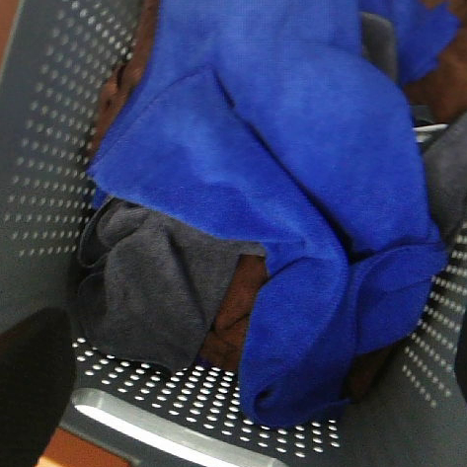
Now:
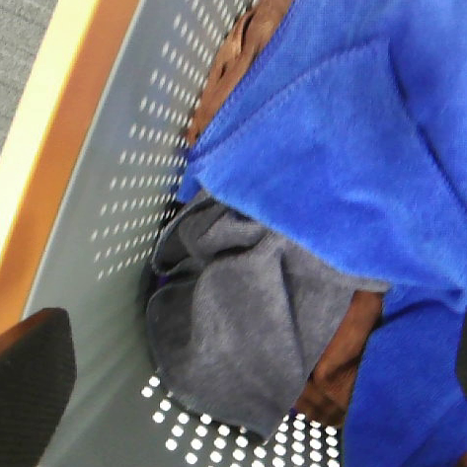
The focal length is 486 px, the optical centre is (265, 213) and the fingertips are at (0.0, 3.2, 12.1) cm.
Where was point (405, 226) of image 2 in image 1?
[250, 194]
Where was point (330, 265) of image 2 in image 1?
[204, 233]
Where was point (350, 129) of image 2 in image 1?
[194, 130]
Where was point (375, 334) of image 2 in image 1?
[261, 289]
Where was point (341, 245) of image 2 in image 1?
[208, 215]
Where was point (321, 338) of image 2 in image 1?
[215, 296]
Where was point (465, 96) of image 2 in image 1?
[264, 94]
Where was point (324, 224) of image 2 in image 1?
[192, 201]
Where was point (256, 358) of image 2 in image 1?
[162, 315]
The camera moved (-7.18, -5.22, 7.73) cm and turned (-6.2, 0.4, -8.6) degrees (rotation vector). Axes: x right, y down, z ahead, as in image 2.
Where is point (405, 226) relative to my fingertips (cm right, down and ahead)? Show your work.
Match in image 1: (250, 194)
Lens distortion: small
Corrected for the turn = (250, 194) rotated by (6.2, -0.4, 8.6) degrees = (253, 139)
Shift in x = 253 - 405 = -152 px
Pixels from centre = 253 - 265 = -12 px
Depth = (focal length × move right - pixels from centre × move ahead) / shift = (486 × (-7.18) - (-12) × 7.73) / (-152) = (-3489.48 - (-92.76)) / (-152) = -3396.72 / (-152) = 22.3 cm
Right of the camera = (x - centre x) × depth / focal length = (405 - 265) × 22.3 / 486 = 6.4 cm
Down from the camera = (y - centre y) × depth / focal length = (226 - 213) × 22.3 / 486 = 0.6 cm
From the fingertips = (right, down, depth) - fingertips = (6.4, 0.6, 22.3) - (0.0, 3.2, 12.1) = (6.4, -2.6, 10.2) cm
Would closing now pinch that exact spot? no
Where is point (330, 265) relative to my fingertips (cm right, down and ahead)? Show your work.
Match in image 1: (204, 233)
Lens distortion: small
Corrected for the turn = (204, 233) rotated by (6.2, -0.4, 8.6) degrees = (202, 171)
Shift in x = 202 - 330 = -128 px
Pixels from centre = 202 - 265 = -63 px
Depth = (focal length × move right - pixels from centre × move ahead) / shift = (486 × (-7.18) - (-63) × 7.73) / (-128) = (-3489.48 - (-486.99)) / (-128) = -3002.49 / (-128) = 23.5 cm
Right of the camera = (x - centre x) × depth / focal length = (330 - 265) × 23.5 / 486 = 3.1 cm
Down from the camera = (y - centre y) × depth / focal length = (265 - 213) × 23.5 / 486 = 2.5 cm
From the fingertips = (right, down, depth) - fingertips = (3.1, 2.5, 23.5) - (0.0, 3.2, 12.1) = (3.1, -0.7, 11.4) cm
Would closing now pinch that exact spot? no
